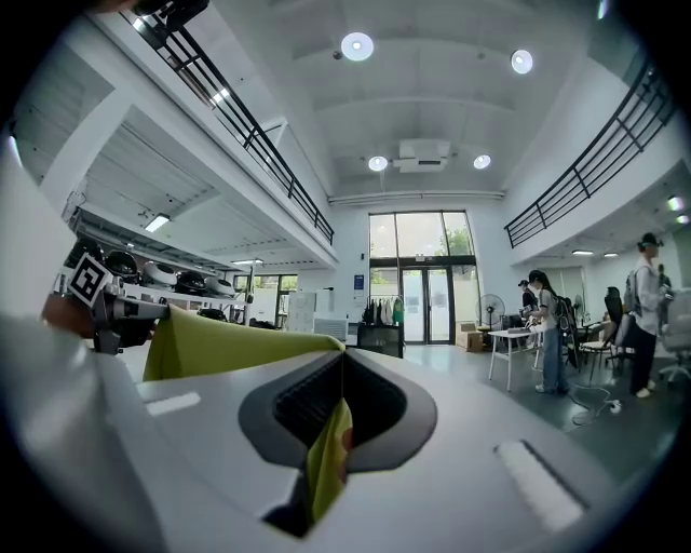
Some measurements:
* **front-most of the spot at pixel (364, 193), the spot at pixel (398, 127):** the spot at pixel (398, 127)
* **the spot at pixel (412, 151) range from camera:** 360 centimeters
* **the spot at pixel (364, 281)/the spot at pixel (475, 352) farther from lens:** the spot at pixel (364, 281)
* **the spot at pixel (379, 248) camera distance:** 511 centimeters
